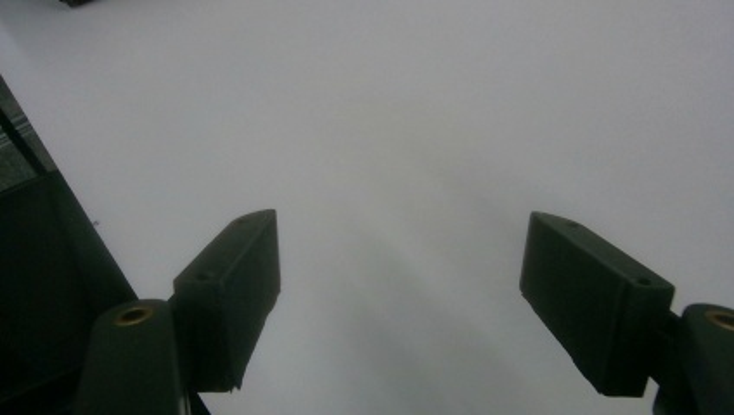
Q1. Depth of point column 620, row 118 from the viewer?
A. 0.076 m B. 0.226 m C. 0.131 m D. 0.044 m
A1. B. 0.226 m

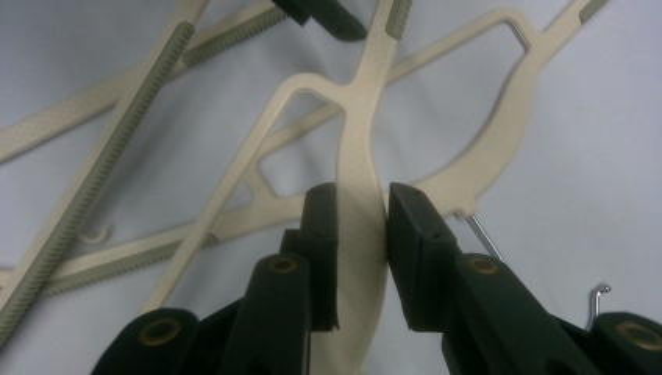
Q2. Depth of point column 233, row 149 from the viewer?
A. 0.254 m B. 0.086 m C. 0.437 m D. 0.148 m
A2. D. 0.148 m

